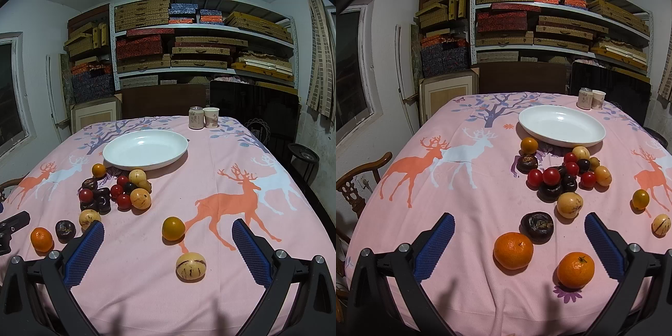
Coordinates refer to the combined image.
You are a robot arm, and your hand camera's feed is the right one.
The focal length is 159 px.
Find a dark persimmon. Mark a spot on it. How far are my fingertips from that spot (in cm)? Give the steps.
Where the fingertips would meet: pixel (518, 211), depth: about 13.1 cm
Dark persimmon: pixel (537, 226), depth: about 20.7 cm
Ahead = object depth - fingertip depth = 20.7 - 13.1 = 7.6 cm
Right of the fingertips: about 2.5 cm
Down from the fingertips: about 4.2 cm
Straight-line distance = sqrt(ahead^2 + right^2 + down^2) = sqrt(7.6^2 + 2.5^2 + 4.2^2) = 9.0 cm
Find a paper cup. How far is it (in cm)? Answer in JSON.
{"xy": [598, 99], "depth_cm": 60.7}
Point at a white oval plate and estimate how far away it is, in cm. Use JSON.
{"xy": [561, 125], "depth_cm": 47.2}
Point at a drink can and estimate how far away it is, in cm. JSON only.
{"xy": [585, 98], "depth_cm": 59.9}
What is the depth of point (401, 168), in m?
0.295
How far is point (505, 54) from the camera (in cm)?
121.5
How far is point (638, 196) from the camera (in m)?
0.231
